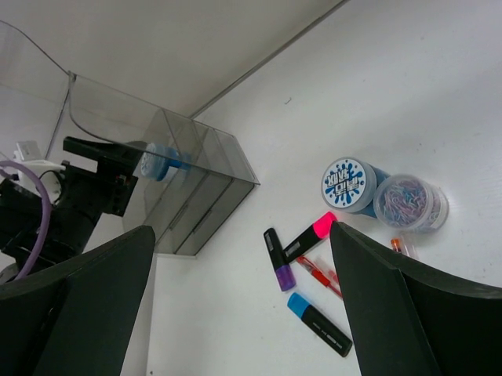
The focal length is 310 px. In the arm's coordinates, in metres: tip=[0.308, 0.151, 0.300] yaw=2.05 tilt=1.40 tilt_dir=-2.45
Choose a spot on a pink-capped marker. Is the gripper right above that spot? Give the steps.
Pink-capped marker: at (318, 231)
Spot straight below the gripper: (457, 279)
Gap right in the picture ~ -0.152 m
Gap up in the picture ~ 0.083 m
Picture right, in the arm's axes = (cos(yaw), sin(yaw)) = (cos(2.05), sin(2.05)) = (-0.461, 0.887)
Picture up, in the arm's axes = (-sin(yaw), cos(yaw)) = (-0.887, -0.461)
Move = gap right * picture right + gap up * picture up = -0.152 * (-0.461, 0.887) + 0.083 * (-0.887, -0.461) = (-0.004, -0.173) m
Goal = tip + move = (0.308, 0.151) + (-0.004, -0.173) = (0.304, -0.022) m
Length of the move = sqrt((-0.004)**2 + (-0.173)**2) = 0.173 m
Lined up (within 0.02 m)? 0.173 >= 0.02, so no
